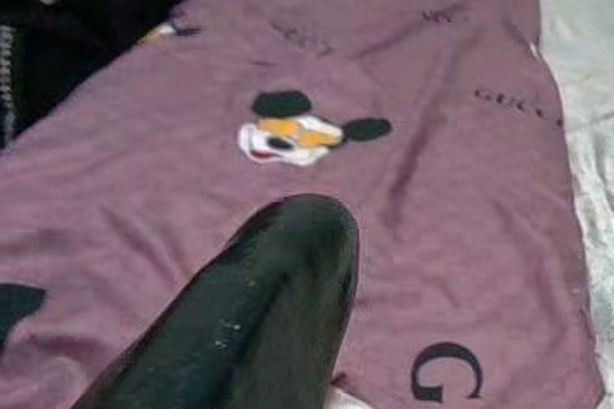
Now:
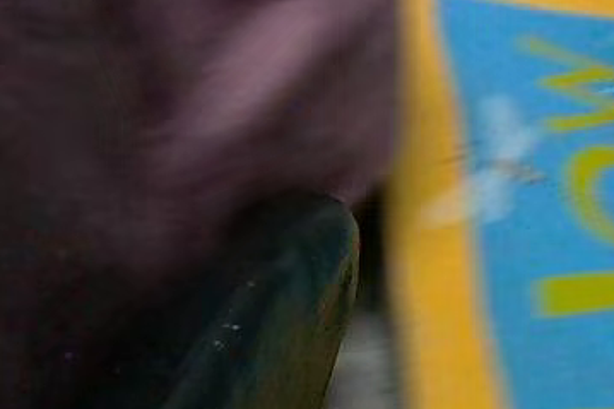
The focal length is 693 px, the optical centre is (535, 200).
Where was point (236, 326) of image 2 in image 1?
on the gripper
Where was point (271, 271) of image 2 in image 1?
on the gripper
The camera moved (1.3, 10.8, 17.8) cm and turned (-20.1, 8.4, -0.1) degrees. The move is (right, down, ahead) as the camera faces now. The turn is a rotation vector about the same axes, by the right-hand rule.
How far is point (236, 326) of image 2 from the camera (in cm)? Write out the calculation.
Same point in image 1: it moves with the camera, so can't triangulate
Depth ≈ 6.4 cm
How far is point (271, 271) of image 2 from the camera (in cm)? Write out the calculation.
Same point in image 1: it moves with the camera, so can't triangulate
Depth ≈ 7.2 cm
